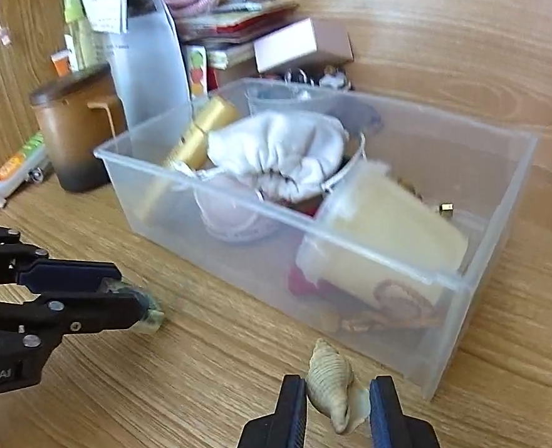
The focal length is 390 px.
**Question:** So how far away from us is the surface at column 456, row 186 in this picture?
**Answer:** 25.9 cm

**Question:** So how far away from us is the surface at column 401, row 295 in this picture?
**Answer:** 13.4 cm

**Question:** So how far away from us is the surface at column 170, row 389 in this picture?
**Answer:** 17.9 cm

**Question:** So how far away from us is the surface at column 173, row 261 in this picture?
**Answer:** 26.1 cm

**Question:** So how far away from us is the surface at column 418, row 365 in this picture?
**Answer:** 15.3 cm

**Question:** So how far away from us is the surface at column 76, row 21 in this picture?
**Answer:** 37.0 cm

